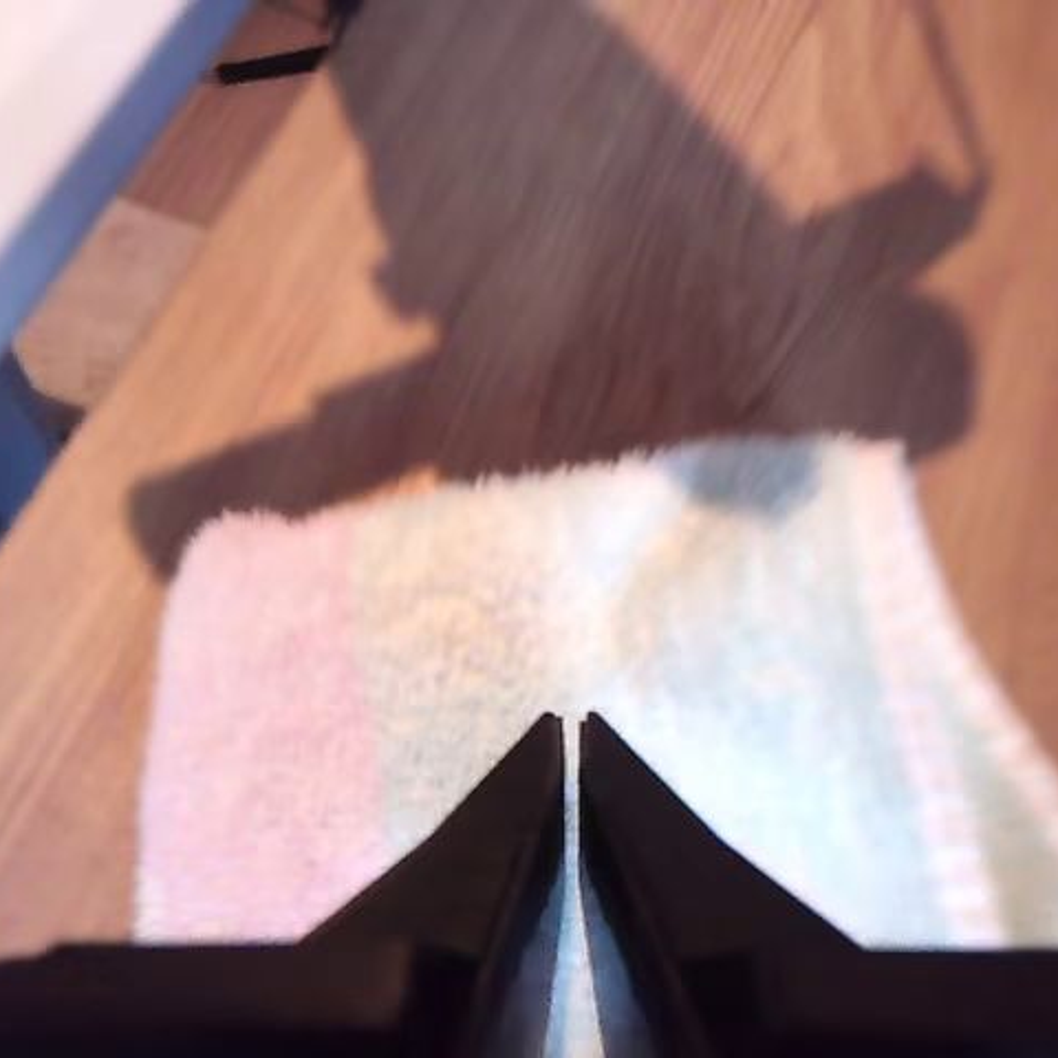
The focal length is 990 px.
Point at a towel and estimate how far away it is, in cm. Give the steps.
Location: (717, 596)
Endpoints: (159, 682), (1005, 699)
Span in the image = √((1005 - 159)² + (699 - 682)²) = 846 px
Real span ≈ 15.0 cm
Distance = focal length × real span / span in the image = 990 × 15.0 / 846 = 17.6 cm
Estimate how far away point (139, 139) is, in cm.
22.9
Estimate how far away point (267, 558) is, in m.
0.181
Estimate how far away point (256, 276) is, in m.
0.204
